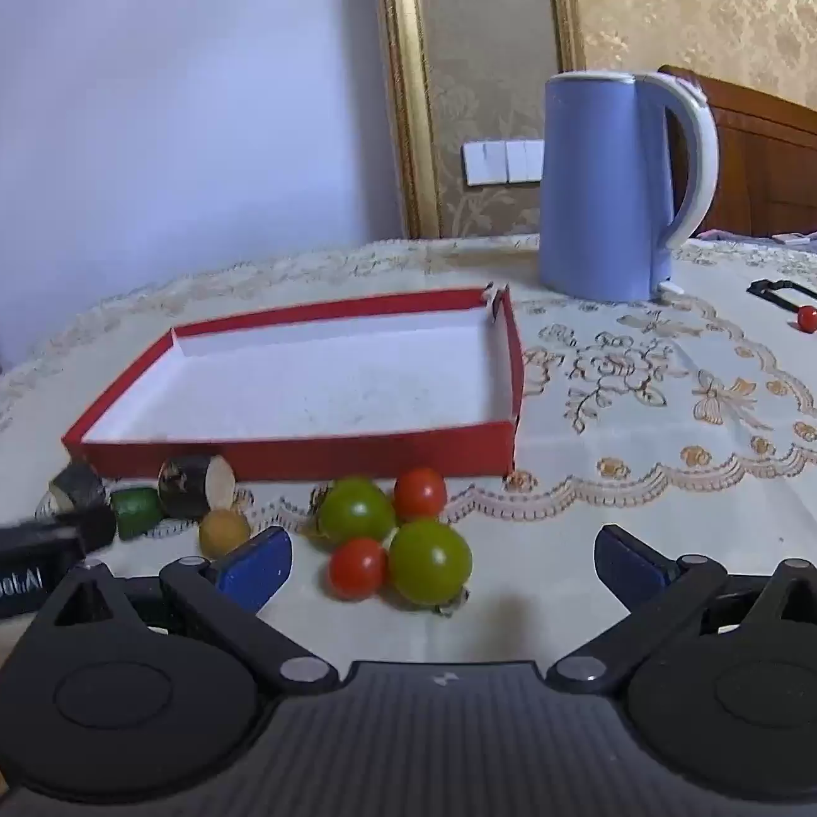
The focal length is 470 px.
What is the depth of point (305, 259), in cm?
66.9
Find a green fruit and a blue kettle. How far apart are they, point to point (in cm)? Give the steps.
Green fruit: pixel (429, 556), depth ~ 17.6 cm
Blue kettle: pixel (611, 229), depth ~ 39.9 cm
Gap across the image ~ 28.3 cm
Depth gap = 39.9 - 17.6 = 22.3 cm
Total distance = sqrt(gap across the image**2 + depth gap**2) = sqrt(28.3**2 + 22.3**2) = 36.0 cm
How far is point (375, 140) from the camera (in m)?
0.868
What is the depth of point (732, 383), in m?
0.302
